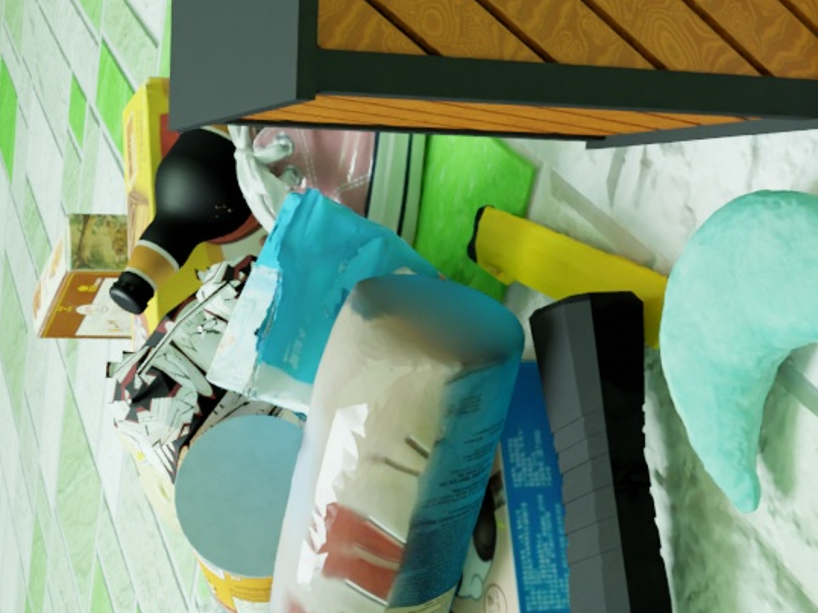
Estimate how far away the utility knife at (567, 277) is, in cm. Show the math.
Opposite edges: (473, 230), (661, 312)
Physical size parallel to the image plane ≈ 7.9 cm
Apparent size = √((661 - 473)² + (312 - 230)²) = 205 px
Focal length ≈ 1390 px
Depth = focal length × physical size / apparent size = 1390 × 7.9 / 205 = 53.6 cm
